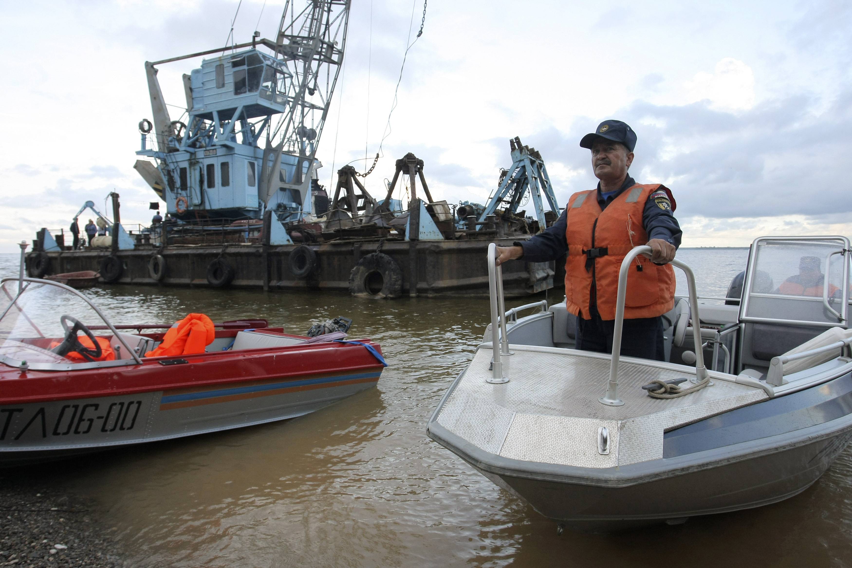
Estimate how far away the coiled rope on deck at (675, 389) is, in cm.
220.3
